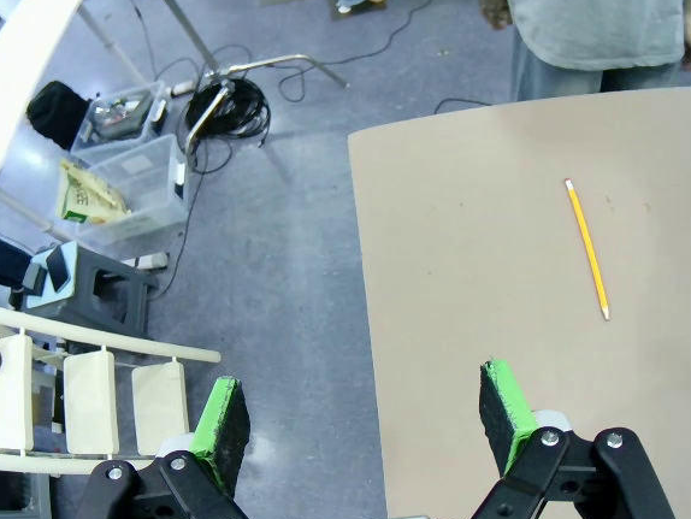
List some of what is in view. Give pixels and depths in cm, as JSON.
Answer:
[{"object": "floor", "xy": [284, 269], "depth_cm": 153.3}]

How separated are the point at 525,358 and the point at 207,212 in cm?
151.4

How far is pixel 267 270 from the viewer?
154.5 cm

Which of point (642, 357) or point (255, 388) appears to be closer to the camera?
point (642, 357)

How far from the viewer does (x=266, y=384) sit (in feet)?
4.561

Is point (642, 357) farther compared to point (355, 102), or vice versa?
point (355, 102)

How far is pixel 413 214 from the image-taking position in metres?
0.525

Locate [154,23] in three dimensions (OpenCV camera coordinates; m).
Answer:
(-1.309, -1.624, 2.497)

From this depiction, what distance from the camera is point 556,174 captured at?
1.641 feet

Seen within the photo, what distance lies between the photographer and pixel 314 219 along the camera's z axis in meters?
1.579

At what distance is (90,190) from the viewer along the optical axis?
64.68 inches

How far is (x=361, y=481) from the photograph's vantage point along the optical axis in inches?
47.87

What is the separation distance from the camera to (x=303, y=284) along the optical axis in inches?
58.70

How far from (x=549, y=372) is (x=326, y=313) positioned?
105.3cm

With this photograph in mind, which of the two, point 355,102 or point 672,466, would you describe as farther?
point 355,102

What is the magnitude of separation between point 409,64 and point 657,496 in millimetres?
1908

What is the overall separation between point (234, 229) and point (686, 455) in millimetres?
1575

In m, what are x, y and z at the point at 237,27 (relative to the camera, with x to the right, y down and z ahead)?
(-0.596, -1.292, 2.140)
